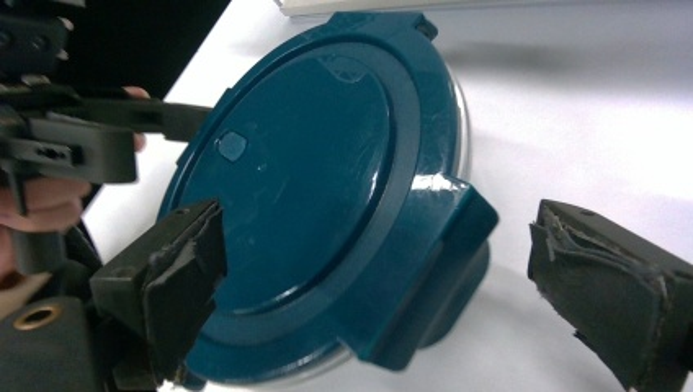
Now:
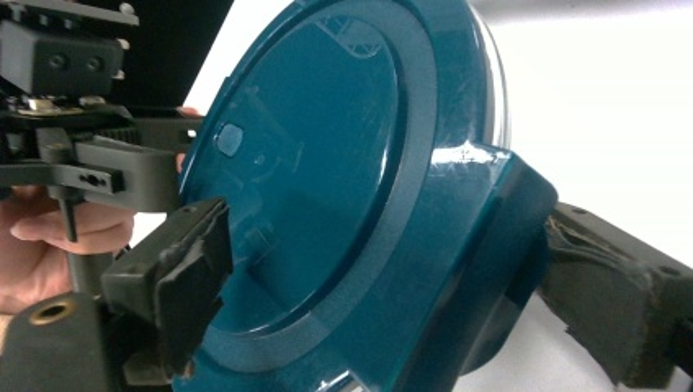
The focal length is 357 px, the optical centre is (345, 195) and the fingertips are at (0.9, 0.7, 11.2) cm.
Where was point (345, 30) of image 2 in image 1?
[345, 69]
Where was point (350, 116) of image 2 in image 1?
[348, 142]
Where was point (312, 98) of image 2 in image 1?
[314, 122]
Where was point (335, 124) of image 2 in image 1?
[334, 147]
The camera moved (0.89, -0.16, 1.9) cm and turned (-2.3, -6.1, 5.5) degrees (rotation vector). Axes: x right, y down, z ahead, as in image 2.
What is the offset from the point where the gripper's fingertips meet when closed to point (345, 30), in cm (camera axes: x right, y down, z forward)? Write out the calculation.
Same point in image 1: (345, 69)
Lens distortion: small
Without the rotation = (345, 69) rotated by (2.3, 6.1, -5.5) degrees = (370, 51)
Parallax in x = 370 - 345 = 25 px
Pixels from centre = 370 - 345 = 25 px
Depth = (focal length × move right - pixels from centre × move ahead) / parallax = (357 × 0.89 - 25 × 1.9) / 25 = (317.73 - 47.5) / 25 = 270.23 / 25 = 10.8 cm
Right of the camera = (x - centre x) × depth / focal length = (345 - 345) × 10.8 / 357 = 0.0 cm
Down from the camera = (y - centre y) × depth / focal length = (30 - 195) × 10.8 / 357 = -5.0 cm
Offset = (right, down, depth) - fingertips = (0.0, -5.0, 10.8) - (0.9, 0.7, 11.2) = (-0.9, -5.7, -0.4) cm
Between the fingers? no
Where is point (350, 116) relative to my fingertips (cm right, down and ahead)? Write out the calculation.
Same point in image 1: (348, 142)
Lens distortion: small
Without the rotation = (348, 142) rotated by (2.3, 6.1, -5.5) degrees = (380, 125)
Parallax in x = 380 - 350 = 30 px
Pixels from centre = 380 - 345 = 35 px
Depth = (focal length × move right - pixels from centre × move ahead) / parallax = (357 × 0.89 - 35 × 1.9) / 30 = (317.73 - 66.5) / 30 = 251.23 / 30 = 8.4 cm
Right of the camera = (x - centre x) × depth / focal length = (350 - 345) × 8.4 / 357 = 0.1 cm
Down from the camera = (y - centre y) × depth / focal length = (116 - 195) × 8.4 / 357 = -1.9 cm
Offset = (right, down, depth) - fingertips = (0.1, -1.9, 8.4) - (0.9, 0.7, 11.2) = (-0.8, -2.6, -2.8) cm
Between the fingers? no
